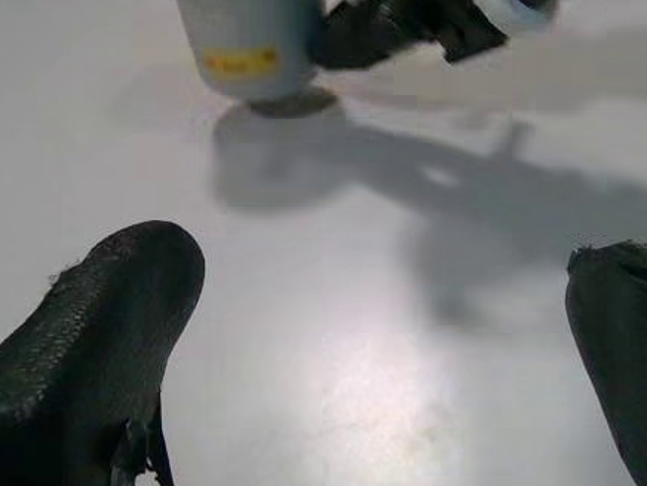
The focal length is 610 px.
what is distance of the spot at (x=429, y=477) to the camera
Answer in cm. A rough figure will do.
Roughly 21 centimeters.

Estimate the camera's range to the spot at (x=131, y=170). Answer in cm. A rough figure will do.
That's 33 centimeters.

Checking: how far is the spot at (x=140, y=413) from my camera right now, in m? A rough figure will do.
Approximately 0.08 meters.

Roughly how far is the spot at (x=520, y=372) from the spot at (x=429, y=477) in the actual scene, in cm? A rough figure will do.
About 5 centimeters.

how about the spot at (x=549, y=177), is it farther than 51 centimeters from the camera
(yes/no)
no

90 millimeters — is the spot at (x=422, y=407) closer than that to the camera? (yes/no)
no

